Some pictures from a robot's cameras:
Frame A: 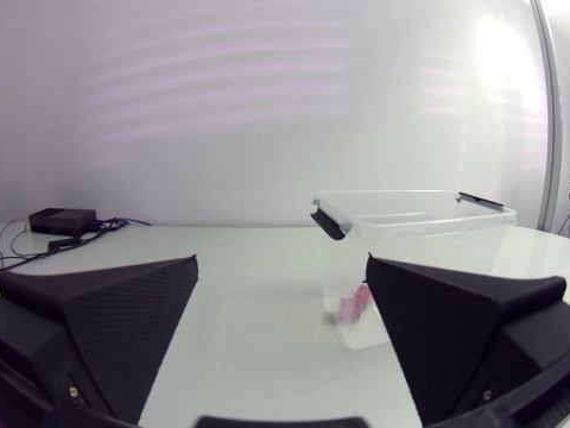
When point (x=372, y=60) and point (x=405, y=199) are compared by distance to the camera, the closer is point (x=405, y=199).
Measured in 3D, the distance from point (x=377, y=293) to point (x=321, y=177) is 725 mm.
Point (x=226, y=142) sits 750 mm from the camera.
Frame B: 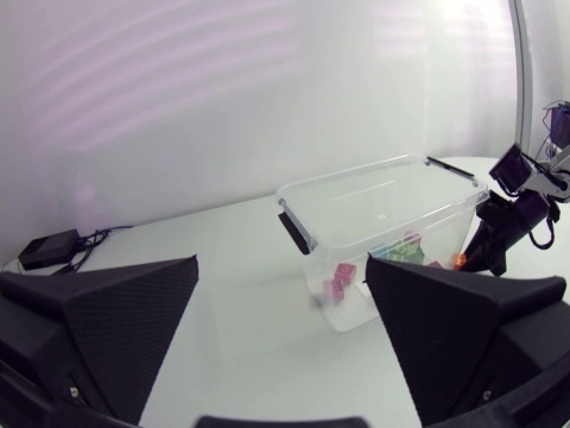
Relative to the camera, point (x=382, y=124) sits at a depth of 822 mm.
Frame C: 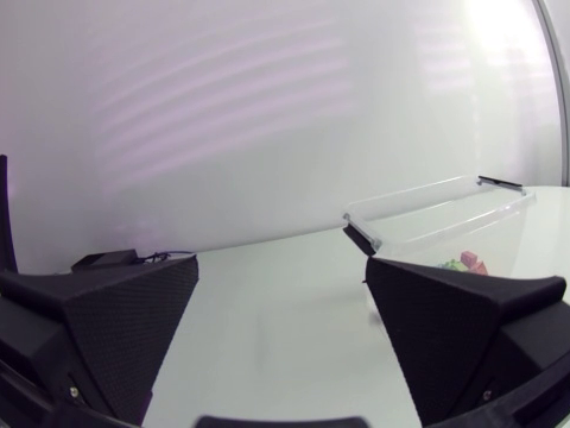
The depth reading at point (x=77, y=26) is 610 mm.
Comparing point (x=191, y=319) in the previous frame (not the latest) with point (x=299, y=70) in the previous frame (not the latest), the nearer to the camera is point (x=191, y=319) in the previous frame (not the latest).
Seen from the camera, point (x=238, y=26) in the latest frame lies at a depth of 671 mm.
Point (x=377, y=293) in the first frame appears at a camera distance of 98 mm.
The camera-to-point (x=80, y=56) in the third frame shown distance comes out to 652 mm.
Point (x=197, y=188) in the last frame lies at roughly 807 mm from the camera.
